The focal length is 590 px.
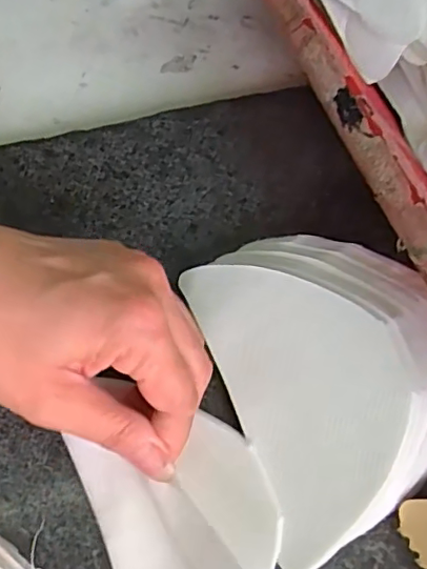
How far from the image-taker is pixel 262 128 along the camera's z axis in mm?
371

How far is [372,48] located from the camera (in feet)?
1.15

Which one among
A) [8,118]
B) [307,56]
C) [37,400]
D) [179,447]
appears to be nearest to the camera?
[37,400]

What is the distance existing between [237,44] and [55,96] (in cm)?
13.7

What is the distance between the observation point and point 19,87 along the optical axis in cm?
39.6

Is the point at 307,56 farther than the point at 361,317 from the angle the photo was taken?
Yes

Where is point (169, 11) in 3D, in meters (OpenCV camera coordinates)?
(-0.033, -0.200, 0.447)

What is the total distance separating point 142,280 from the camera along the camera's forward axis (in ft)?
0.75

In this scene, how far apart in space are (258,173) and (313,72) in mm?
63

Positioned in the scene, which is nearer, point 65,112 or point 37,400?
point 37,400

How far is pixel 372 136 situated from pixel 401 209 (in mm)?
41

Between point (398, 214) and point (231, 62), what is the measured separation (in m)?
0.21

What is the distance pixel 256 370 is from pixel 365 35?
20.4cm

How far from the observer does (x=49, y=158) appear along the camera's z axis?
34.8 centimetres

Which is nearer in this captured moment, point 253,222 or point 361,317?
point 361,317

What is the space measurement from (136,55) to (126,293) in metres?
0.27

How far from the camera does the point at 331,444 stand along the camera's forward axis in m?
0.26

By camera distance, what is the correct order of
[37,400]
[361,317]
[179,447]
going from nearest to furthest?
1. [37,400]
2. [179,447]
3. [361,317]

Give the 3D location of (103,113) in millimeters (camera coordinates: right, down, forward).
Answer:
(-74, -114, 398)

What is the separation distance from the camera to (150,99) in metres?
0.41

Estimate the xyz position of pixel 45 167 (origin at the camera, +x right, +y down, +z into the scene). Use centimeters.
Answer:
(-9.8, -6.8, 34.4)

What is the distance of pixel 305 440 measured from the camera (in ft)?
0.87

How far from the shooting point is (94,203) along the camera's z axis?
0.34 m
